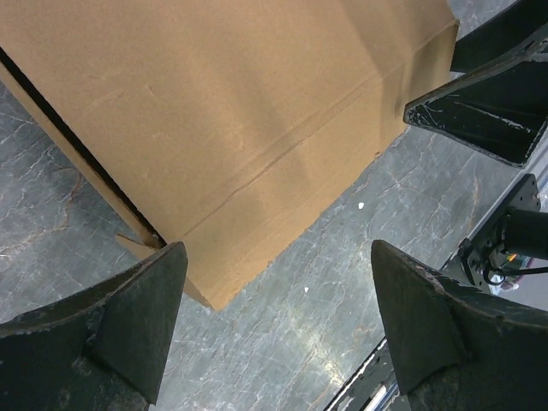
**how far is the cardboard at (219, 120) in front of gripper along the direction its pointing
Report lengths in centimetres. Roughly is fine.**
5 centimetres.

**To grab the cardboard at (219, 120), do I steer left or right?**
Left.

